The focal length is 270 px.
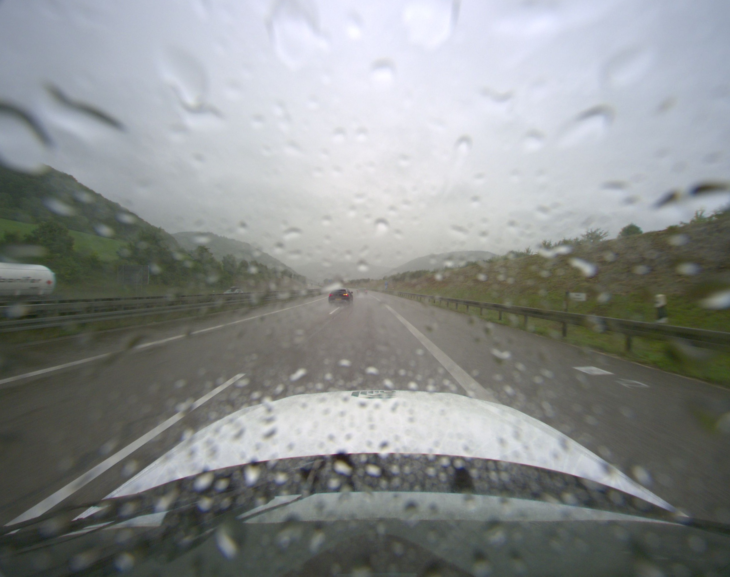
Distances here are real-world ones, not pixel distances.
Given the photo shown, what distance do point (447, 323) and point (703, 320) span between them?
715 centimetres

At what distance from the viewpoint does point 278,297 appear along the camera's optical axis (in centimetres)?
3109

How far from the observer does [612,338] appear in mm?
8906

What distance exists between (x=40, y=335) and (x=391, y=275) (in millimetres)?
70493

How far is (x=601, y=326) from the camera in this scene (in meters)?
7.65

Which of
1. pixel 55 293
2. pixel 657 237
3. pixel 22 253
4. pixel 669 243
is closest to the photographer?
pixel 669 243

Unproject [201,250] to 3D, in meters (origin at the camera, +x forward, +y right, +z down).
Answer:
(64.47, -39.89, -8.41)

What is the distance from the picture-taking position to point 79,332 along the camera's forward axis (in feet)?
31.7

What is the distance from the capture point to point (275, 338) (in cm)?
845

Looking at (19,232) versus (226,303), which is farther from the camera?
(19,232)

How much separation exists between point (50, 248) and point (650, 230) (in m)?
56.5

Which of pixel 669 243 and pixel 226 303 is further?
pixel 226 303

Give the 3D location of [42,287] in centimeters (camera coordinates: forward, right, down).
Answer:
(1832, -2201, 5)

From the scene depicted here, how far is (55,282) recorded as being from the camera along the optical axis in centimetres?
1906

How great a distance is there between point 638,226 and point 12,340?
110 ft

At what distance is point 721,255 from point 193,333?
19.6m

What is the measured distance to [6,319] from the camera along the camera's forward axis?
8963 millimetres

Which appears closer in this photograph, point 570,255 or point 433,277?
point 570,255

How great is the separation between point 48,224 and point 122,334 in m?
38.6

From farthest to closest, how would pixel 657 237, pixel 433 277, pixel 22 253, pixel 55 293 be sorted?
pixel 433 277, pixel 22 253, pixel 55 293, pixel 657 237

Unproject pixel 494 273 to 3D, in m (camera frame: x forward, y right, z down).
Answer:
(28.87, 13.19, -1.44)

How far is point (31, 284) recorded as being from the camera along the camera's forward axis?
17.7m

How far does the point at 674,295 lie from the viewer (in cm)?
934
